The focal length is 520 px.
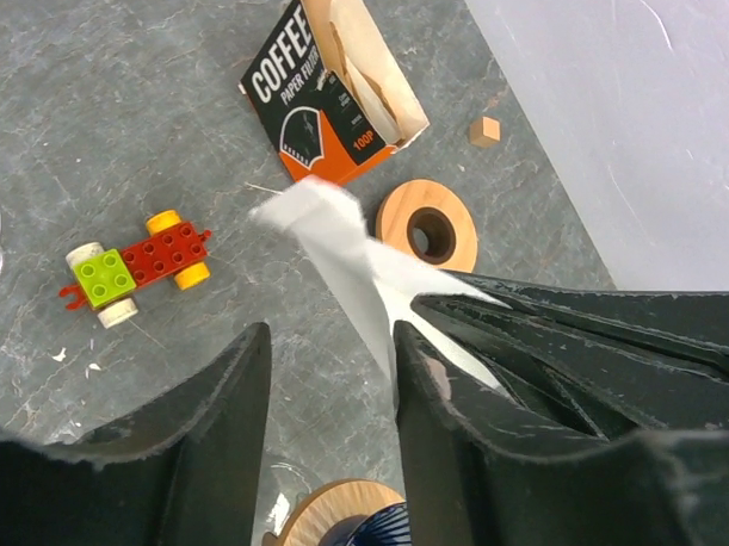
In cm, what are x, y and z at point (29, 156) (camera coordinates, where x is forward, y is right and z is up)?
(38.2, -25.9, 9.0)

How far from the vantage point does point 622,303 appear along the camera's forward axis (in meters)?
0.119

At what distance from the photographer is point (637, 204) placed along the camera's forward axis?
0.675m

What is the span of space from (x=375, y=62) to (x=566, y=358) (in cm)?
35.7

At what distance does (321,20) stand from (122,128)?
0.189 metres

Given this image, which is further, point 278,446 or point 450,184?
point 450,184

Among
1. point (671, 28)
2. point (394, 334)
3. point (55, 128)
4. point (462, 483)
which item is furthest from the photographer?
point (671, 28)

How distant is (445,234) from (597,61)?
0.297 meters

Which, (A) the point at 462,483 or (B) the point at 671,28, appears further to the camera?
(B) the point at 671,28

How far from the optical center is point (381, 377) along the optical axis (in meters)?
0.500

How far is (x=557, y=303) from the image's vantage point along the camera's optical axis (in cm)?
12.5

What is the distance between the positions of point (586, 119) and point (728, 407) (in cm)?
64.8

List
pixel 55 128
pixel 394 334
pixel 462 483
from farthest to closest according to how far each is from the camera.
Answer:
pixel 55 128 → pixel 394 334 → pixel 462 483

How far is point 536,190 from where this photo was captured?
0.664 m

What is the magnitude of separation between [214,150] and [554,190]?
1.450 feet

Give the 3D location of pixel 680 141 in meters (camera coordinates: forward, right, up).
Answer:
(0.605, 0.361, 0.151)

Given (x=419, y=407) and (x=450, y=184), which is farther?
(x=450, y=184)

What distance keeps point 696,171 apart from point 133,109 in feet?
1.989

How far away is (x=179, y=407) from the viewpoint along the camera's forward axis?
8.5 centimetres

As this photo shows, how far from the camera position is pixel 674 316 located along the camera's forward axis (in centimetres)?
11.2

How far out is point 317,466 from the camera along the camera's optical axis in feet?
1.481

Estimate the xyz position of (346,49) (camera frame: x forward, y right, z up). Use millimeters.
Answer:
(410, -15, 179)

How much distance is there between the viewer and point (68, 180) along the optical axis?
15.46 inches
